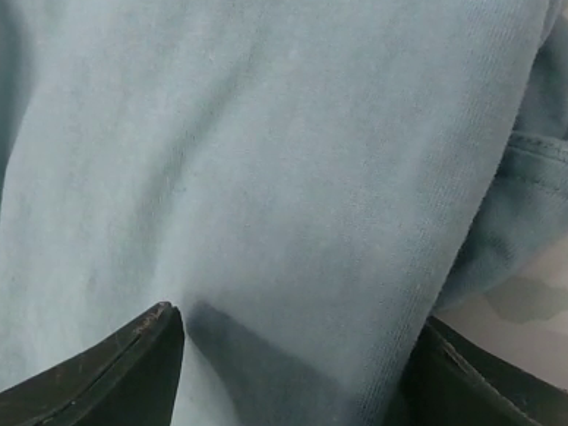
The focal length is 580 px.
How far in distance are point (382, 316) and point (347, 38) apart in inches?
2.54

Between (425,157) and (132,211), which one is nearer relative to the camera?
(425,157)

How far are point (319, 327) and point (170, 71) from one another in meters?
0.08

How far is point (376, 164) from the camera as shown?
0.429 ft

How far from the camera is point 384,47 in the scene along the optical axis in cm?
13.1

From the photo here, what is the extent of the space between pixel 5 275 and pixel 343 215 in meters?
0.13

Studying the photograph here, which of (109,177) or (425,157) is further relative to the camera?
(109,177)

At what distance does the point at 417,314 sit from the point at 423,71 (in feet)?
0.17

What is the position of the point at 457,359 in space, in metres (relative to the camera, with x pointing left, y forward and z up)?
(-0.031, 0.100, -0.026)

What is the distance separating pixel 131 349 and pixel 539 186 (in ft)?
0.30

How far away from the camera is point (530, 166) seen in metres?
0.12

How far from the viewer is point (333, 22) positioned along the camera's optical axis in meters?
0.14

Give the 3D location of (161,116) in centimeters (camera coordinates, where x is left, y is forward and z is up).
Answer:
(3.4, 16.1, 2.7)

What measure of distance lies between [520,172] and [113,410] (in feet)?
0.32

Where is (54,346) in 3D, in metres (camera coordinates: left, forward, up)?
(0.077, 0.191, -0.045)

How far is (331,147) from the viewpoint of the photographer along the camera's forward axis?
0.14m

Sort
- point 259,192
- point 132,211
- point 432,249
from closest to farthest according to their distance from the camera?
1. point 432,249
2. point 259,192
3. point 132,211

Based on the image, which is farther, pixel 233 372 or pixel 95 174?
pixel 95 174

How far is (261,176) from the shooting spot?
0.14 m

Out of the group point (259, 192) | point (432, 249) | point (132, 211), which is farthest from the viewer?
point (132, 211)

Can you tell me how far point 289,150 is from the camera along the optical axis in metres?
0.14

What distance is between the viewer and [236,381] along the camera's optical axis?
15.1 centimetres

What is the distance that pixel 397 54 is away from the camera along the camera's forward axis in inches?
5.08
